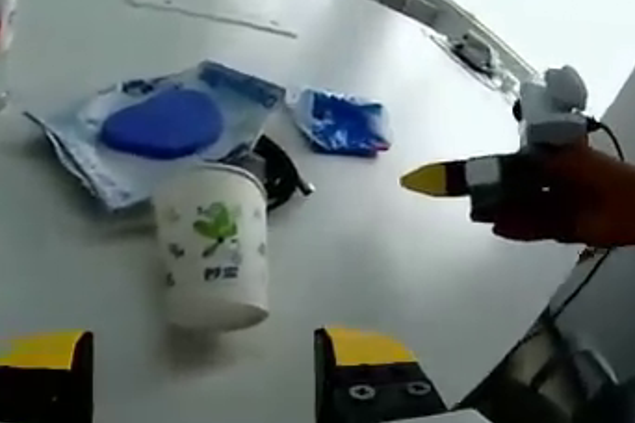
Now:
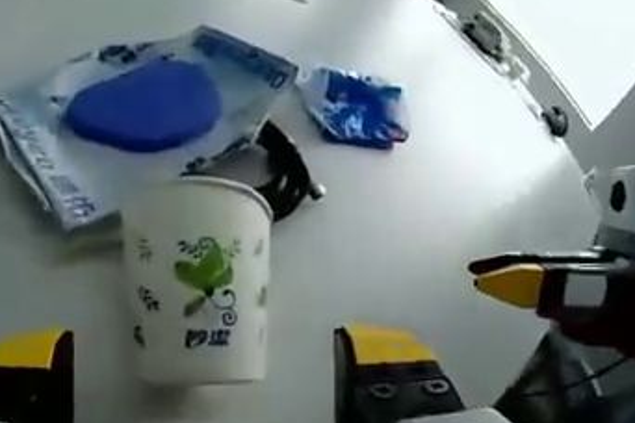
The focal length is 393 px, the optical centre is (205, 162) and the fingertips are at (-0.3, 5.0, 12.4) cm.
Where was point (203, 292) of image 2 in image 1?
[216, 240]
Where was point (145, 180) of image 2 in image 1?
[167, 177]
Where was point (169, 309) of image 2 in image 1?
[191, 254]
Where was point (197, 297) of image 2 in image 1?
[212, 244]
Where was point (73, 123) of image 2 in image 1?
[107, 139]
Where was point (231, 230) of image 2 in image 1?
[234, 199]
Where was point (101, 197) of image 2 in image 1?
[135, 189]
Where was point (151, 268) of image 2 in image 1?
[177, 227]
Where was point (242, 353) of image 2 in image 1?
[248, 285]
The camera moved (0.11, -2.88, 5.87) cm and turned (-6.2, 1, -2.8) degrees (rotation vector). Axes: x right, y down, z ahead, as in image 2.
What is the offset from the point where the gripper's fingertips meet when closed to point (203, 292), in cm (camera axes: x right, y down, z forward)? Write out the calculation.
In image 1: (216, 240)
Lens distortion: small
With the camera's turn undone = (216, 240) rotated by (6.2, -1, 2.8) degrees = (206, 197)
Disparity in y = 197 - 292 = -95 px
Pixels from centre = 197 - 162 = 35 px
Depth = (focal length × move down - pixels from centre × move ahead) / disparity = (393 × (-2.88) - 35 × 5.87) / (-95) = (-1131.84 - 205.45) / (-95) = -1337.29 / (-95) = 14.1 cm
Right of the camera = (x - centre x) × depth / focal length = (203 - 205) × 14.1 / 393 = -0.1 cm
Down from the camera = (y - centre y) × depth / focal length = (292 - 162) × 14.1 / 393 = 4.7 cm
Offset = (right, down, depth) - fingertips = (-0.1, 4.7, 14.1) - (-0.3, 5.0, 12.4) = (0.2, -0.3, 1.7) cm
Would the fingertips close on that exact spot? no
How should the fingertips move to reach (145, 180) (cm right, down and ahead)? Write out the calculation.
In image 1: (167, 177)
Lens distortion: small
With the camera's turn undone = (167, 177) rotated by (6.2, -1, 2.8) degrees = (160, 132)
Disparity in y = 132 - 180 = -48 px
Pixels from centre = 132 - 162 = -30 px
Depth = (focal length × move down - pixels from centre × move ahead) / disparity = (393 × (-2.88) - (-30) × 5.87) / (-48) = (-1131.84 - (-176.1)) / (-48) = -955.74 / (-48) = 19.9 cm
Right of the camera = (x - centre x) × depth / focal length = (145 - 205) × 19.9 / 393 = -3.0 cm
Down from the camera = (y - centre y) × depth / focal length = (180 - 162) × 19.9 / 393 = 0.9 cm
Offset = (right, down, depth) - fingertips = (-3.0, 0.9, 19.9) - (-0.3, 5.0, 12.4) = (-2.7, -4.1, 7.5) cm
Would the fingertips close on that exact spot? no
